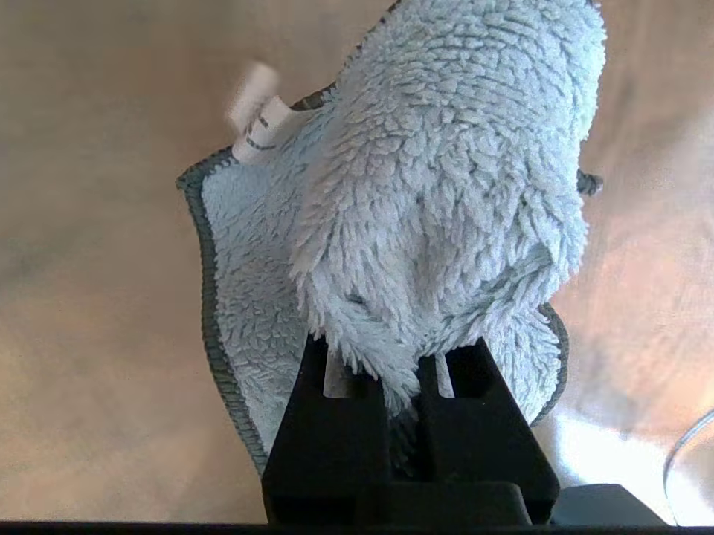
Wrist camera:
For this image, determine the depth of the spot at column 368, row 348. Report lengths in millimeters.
Approximately 92 millimeters.
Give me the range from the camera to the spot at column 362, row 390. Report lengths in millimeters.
Approximately 91 millimeters.
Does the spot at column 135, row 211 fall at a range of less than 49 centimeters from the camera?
Yes.
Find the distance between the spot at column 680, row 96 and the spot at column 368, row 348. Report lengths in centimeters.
Approximately 36.8 centimeters.
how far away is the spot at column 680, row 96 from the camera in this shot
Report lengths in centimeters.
Approximately 34.8 centimeters.
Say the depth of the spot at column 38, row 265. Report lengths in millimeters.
Approximately 241 millimeters.
